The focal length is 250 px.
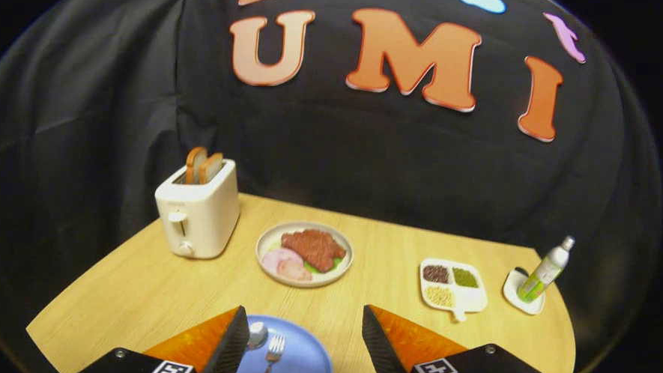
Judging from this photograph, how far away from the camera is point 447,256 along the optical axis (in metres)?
0.531

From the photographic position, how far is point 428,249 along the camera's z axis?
0.558 m

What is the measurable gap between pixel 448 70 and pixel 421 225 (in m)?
0.530

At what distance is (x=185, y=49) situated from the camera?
63.5 centimetres

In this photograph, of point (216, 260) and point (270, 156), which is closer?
point (216, 260)

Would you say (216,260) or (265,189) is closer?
(216,260)

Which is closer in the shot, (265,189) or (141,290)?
(141,290)

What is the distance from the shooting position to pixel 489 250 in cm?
55.8

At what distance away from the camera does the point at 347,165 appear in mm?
716

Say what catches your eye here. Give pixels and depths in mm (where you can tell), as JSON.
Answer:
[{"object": "spoon", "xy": [258, 335], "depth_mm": 267}, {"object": "green-white bottle", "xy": [545, 272]}, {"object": "cream toaster", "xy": [197, 214], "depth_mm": 385}]

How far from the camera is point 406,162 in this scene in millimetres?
667

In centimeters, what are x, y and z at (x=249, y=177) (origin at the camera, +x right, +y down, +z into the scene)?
(-28.7, -3.9, 82.7)

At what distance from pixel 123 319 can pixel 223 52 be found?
87.2cm

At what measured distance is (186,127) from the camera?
755 mm

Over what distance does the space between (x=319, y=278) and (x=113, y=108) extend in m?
0.861

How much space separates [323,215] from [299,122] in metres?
0.318

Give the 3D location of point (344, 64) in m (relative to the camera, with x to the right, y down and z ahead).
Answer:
(0.045, -0.381, 0.592)

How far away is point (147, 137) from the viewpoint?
2.195ft
